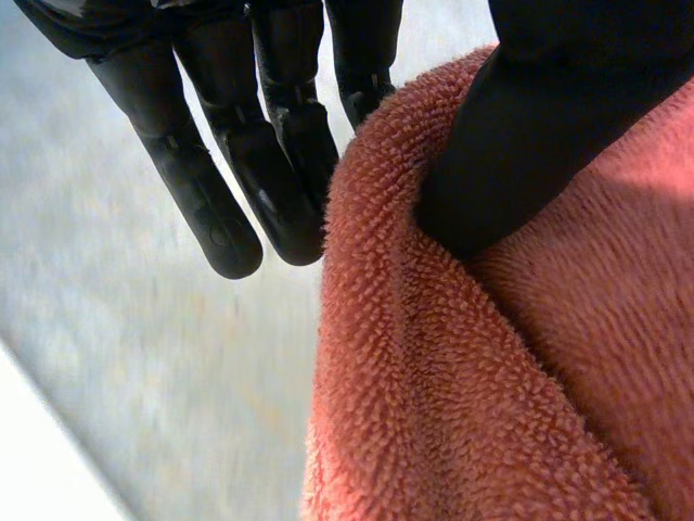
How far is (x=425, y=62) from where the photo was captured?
74.3 centimetres

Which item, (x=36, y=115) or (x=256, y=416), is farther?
(x=36, y=115)

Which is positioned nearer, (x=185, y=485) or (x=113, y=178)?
(x=185, y=485)

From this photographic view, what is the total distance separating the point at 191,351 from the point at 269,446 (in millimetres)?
181

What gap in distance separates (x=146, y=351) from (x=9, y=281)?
0.970 feet

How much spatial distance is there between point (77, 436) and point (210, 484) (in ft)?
0.689

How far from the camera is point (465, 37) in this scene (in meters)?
0.745

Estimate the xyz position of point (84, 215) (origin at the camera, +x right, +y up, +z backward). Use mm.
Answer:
(-459, 85, -735)

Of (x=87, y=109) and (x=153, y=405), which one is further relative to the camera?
(x=87, y=109)

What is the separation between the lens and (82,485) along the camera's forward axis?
1.784ft

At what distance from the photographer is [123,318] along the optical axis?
661 mm

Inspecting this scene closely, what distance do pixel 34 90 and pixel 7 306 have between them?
0.447 metres

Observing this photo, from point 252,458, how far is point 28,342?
41.4cm

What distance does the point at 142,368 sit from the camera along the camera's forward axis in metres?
0.630

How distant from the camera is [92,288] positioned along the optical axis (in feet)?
2.250

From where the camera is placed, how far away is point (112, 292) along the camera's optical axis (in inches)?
26.72

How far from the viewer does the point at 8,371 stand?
0.611 meters

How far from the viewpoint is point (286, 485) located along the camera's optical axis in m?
0.553

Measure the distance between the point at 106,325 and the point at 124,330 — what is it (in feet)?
0.108

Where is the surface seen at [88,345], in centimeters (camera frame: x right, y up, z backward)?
(-40.2, -12.6, -65.4)

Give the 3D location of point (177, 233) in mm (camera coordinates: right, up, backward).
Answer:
(-280, 50, -698)
